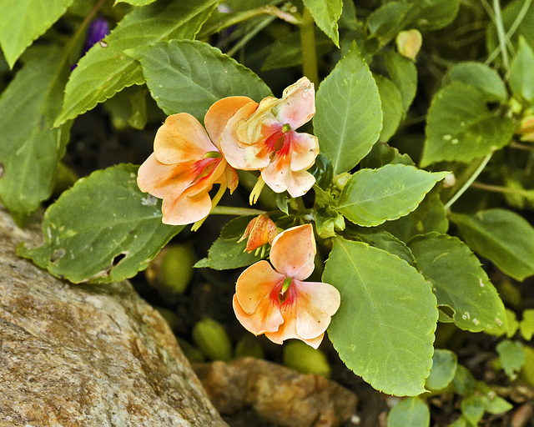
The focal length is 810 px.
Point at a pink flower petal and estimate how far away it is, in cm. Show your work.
Location: (239, 148)
Edges: (234, 114), (246, 169)
Span in pixels = sqrt((246 - 234)**2 + (169 - 114)**2) = 56 px
True span ~ 1.9 cm
Distance = focal length * true span / span in pixels = 810 * 1.9 / 56 = 27.5 cm
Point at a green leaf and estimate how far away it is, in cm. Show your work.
Location: (101, 229)
Edges: (22, 256), (159, 203)
Span in pixels = sqrt((159 - 22)**2 + (256 - 203)**2) = 147 px
True span ~ 6.0 cm
Distance = focal length * true span / span in pixels = 810 * 6.0 / 147 = 33.1 cm
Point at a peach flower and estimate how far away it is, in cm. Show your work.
Location: (190, 163)
Edges: (163, 222), (224, 98)
Span in pixels = sqrt((224 - 163)**2 + (222 - 98)**2) = 138 px
True span ~ 4.7 cm
Distance = focal length * true span / span in pixels = 810 * 4.7 / 138 = 27.6 cm
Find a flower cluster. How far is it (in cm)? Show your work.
Location: (231, 151)
Edges: (139, 188), (314, 113)
Span in pixels = sqrt((314 - 139)**2 + (188 - 113)**2) = 190 px
True span ~ 6.5 cm
Distance = focal length * true span / span in pixels = 810 * 6.5 / 190 = 27.7 cm
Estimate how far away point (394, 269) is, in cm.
27.8
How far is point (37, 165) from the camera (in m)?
0.363
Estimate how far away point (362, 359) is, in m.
0.275
